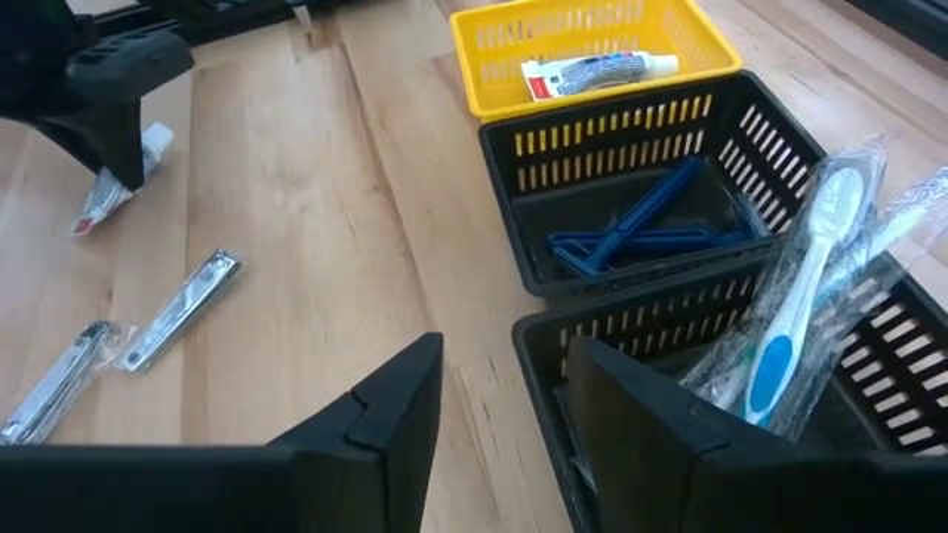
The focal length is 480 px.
Along the gripper's pointing direction, would the toothbrush near (837, 202) lie beyond a 0.067m advance? Return a boolean. -> True
What's the camera depth reading for the yellow basket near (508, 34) (metres)? -> 0.336m
Is the toothbrush near (837, 202) right of the gripper or left of it? -> Right
How much does the wrist need to advance for the fingertips to be even with the toothpaste tube near (568, 76) (metres)? -> 0.237m
